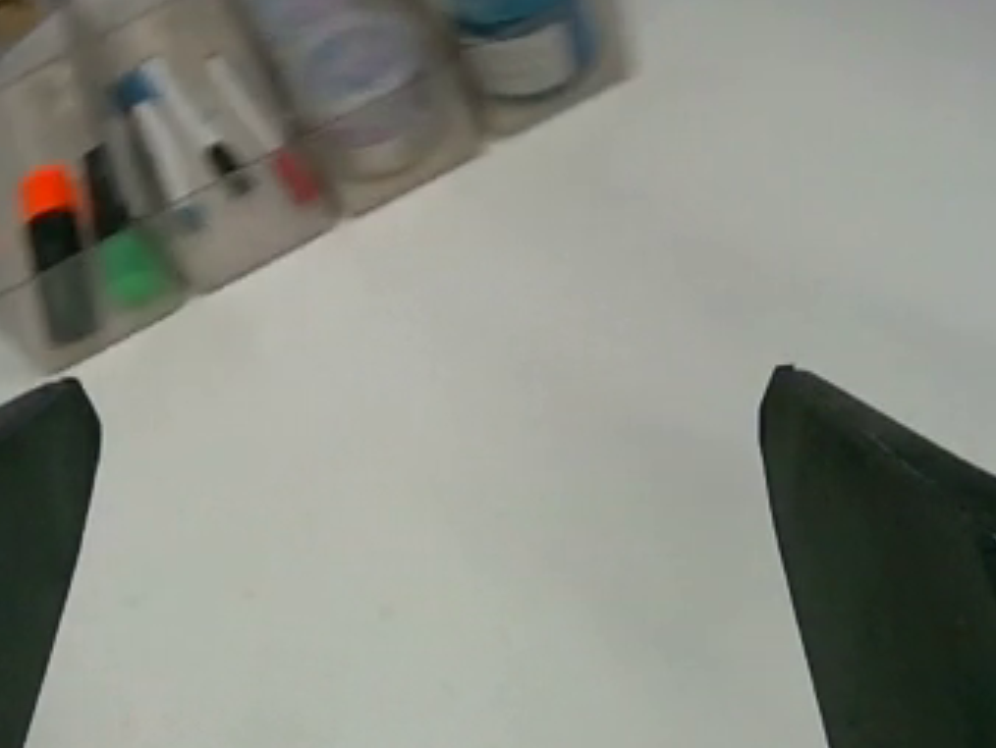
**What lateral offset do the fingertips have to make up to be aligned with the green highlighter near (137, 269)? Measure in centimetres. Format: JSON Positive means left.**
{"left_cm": 13.5}

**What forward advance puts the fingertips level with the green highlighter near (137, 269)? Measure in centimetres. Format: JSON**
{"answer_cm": 23.8}

